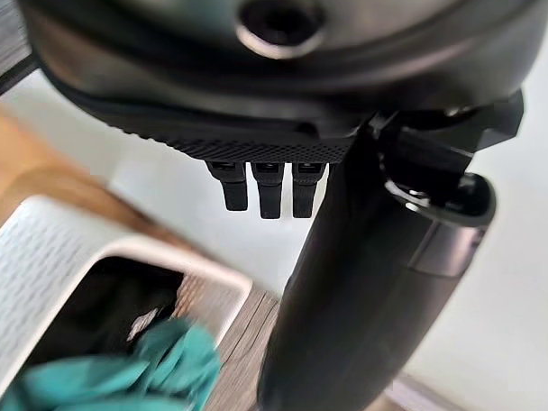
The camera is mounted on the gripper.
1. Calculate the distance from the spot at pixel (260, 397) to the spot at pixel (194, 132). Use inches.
roughly 3.1 inches
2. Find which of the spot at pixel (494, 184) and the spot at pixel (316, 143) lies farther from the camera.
the spot at pixel (494, 184)
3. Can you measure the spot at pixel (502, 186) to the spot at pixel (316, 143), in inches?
roughly 8.7 inches
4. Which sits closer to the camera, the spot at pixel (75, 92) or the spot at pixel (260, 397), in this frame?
the spot at pixel (75, 92)
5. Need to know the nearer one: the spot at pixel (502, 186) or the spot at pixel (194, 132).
the spot at pixel (194, 132)
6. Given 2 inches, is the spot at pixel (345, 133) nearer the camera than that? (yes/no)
no
